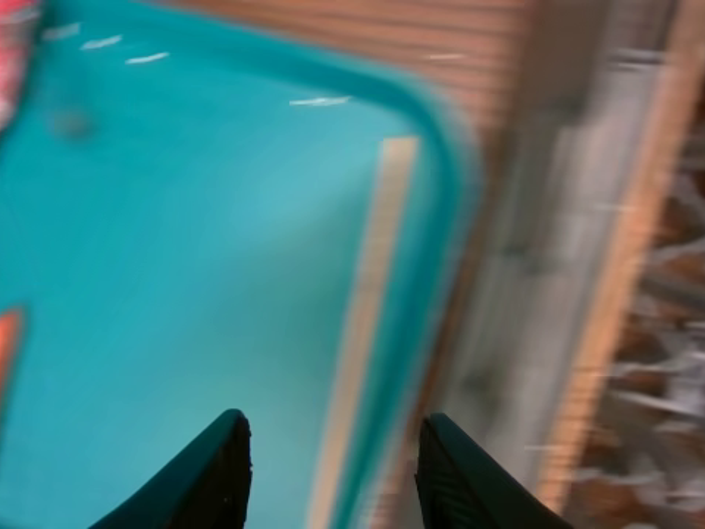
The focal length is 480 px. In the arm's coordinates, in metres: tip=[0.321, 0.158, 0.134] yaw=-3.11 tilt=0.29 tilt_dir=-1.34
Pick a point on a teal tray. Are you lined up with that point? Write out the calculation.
Teal tray: pixel (165, 228)
Going straight down, the gripper lands at: (350, 295)
Error right in the picture ≈ -0.092 m
Error up in the picture ≈ 0.031 m
Picture right, in the arm's axes = (cos(yaw), sin(yaw)) = (cos(-3.11), sin(-3.11)) = (-1.000, -0.032)
Picture up, in the arm's axes = (-sin(yaw), cos(yaw)) = (0.032, -1.000)
Move = error right × picture right + error up × picture up = -0.092 × (-1.000, -0.032) + 0.031 × (0.032, -1.000) = (0.093, -0.028) m
New position = tip + move = (0.321, 0.158) + (0.093, -0.028) = (0.414, 0.130) m
Length of the move = √(0.093² + (-0.028)²) = 0.097 m
Lined up (within 0.02 m)? 0.097 ≥ 0.02, so no
